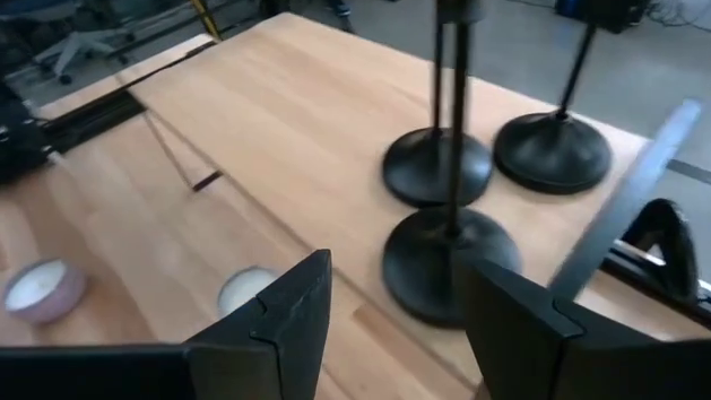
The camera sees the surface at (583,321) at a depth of 0.063 metres.
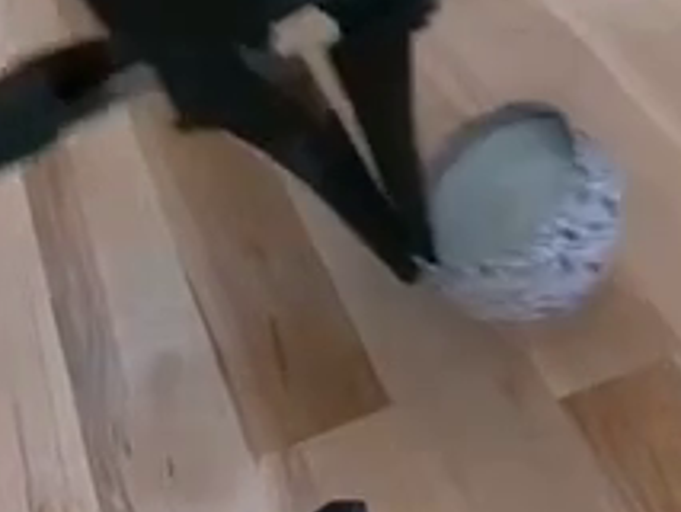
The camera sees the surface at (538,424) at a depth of 0.295 metres.
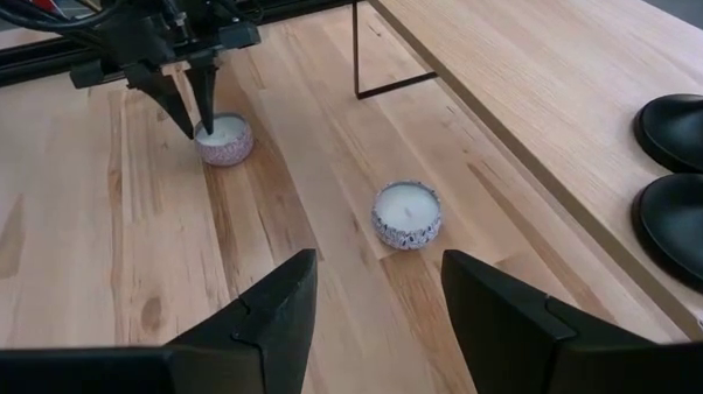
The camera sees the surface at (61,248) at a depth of 0.369 metres.
